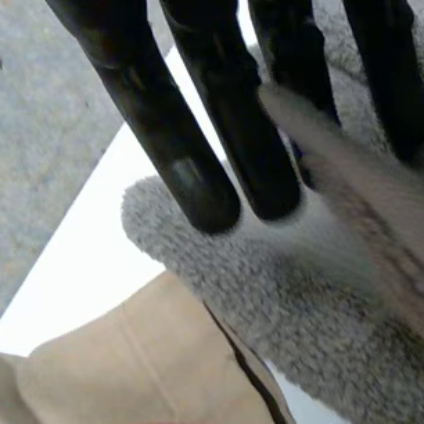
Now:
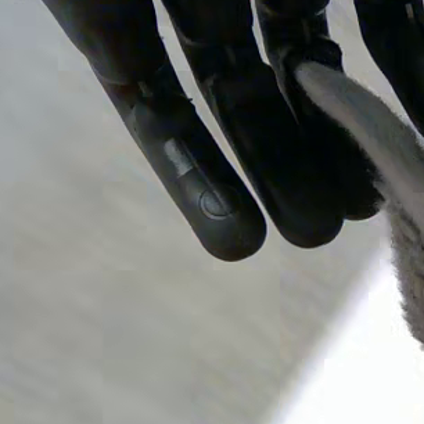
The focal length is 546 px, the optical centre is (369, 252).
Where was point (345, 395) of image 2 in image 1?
[91, 251]
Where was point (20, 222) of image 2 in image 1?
out of view
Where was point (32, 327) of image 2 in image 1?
out of view
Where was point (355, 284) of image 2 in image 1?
[106, 133]
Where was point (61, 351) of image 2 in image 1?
out of view
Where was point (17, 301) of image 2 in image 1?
out of view
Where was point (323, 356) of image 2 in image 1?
[72, 214]
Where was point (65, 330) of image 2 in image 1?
out of view
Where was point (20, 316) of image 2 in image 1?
out of view
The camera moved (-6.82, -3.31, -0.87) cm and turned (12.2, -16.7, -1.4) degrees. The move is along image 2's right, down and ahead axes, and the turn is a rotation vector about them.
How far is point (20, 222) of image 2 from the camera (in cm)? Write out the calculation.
Match in image 1: out of view, so can't triangulate
Estimated depth ≈ 44.9 cm
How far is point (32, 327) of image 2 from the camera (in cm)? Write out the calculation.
Match in image 1: out of view, so can't triangulate
Estimated depth ≈ 46.3 cm
